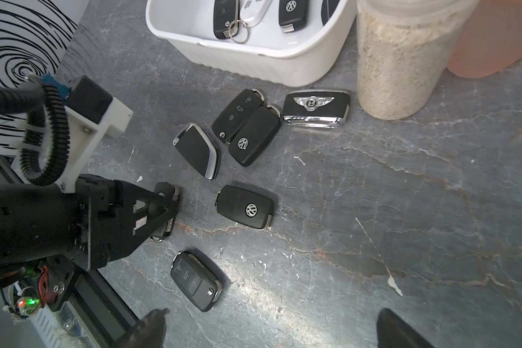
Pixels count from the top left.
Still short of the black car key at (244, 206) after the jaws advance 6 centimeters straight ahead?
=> Yes
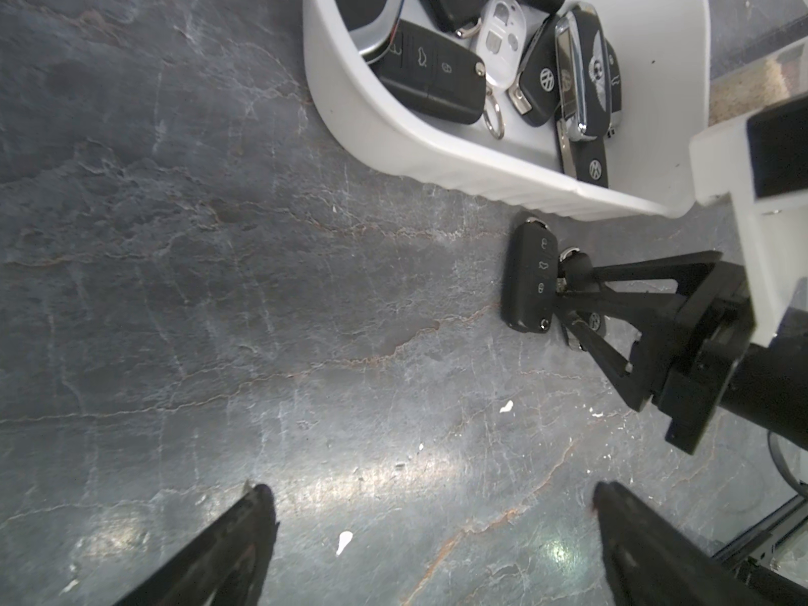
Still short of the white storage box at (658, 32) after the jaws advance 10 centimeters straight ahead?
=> Yes
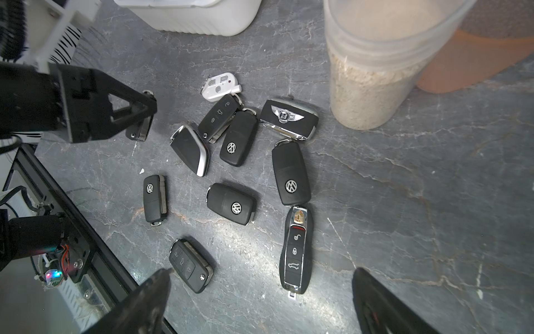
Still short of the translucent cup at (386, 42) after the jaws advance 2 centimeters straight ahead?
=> Yes
